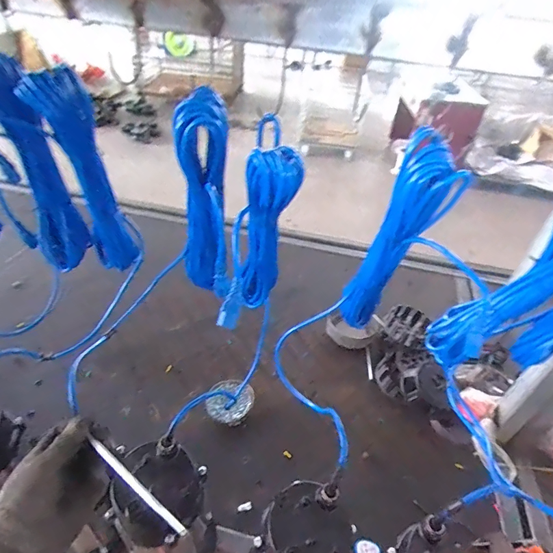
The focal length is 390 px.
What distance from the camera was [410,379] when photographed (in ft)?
2.964

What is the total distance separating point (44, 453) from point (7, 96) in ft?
1.474

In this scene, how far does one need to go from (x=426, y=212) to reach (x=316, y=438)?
0.556 m

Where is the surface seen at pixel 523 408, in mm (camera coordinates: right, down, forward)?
(496, 265, 781)

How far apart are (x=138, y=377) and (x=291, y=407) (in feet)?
1.218

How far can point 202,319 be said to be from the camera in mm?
1017

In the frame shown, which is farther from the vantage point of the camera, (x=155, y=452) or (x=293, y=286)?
(x=293, y=286)

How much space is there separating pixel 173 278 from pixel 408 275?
0.708 metres

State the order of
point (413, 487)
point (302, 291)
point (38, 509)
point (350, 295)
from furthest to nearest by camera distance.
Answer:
point (302, 291)
point (413, 487)
point (350, 295)
point (38, 509)

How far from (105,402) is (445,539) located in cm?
71.9

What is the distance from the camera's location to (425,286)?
4.049 ft

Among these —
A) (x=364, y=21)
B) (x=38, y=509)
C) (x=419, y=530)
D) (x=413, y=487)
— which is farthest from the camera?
(x=413, y=487)

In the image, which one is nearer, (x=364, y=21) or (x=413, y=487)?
(x=364, y=21)

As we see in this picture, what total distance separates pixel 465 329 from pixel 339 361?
0.440 m

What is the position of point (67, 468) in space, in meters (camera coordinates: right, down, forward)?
(-0.209, 0.192, 0.388)

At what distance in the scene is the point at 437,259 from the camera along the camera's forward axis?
119.4cm

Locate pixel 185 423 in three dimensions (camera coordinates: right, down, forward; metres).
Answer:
(-0.198, 0.321, 0.849)

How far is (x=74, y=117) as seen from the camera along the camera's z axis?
0.659 metres

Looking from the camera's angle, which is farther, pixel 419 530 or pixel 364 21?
pixel 419 530

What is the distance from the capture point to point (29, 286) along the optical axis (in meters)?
1.168

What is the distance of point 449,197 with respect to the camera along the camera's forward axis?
0.487m

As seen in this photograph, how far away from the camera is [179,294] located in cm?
101.4

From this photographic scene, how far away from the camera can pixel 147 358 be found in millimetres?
966
